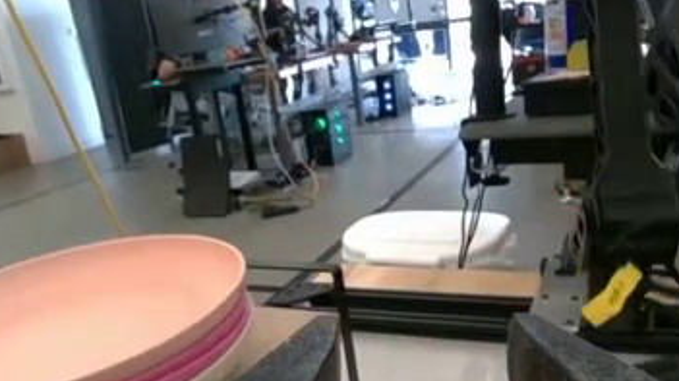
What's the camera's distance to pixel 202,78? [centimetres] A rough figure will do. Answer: 387 centimetres
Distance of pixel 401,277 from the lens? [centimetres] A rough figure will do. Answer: 76 centimetres
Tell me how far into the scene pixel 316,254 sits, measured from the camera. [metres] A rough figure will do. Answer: 2.95 metres
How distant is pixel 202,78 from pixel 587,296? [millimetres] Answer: 3508 millimetres
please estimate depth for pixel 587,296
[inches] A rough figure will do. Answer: 24 inches
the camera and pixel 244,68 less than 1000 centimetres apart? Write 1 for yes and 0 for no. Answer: 1
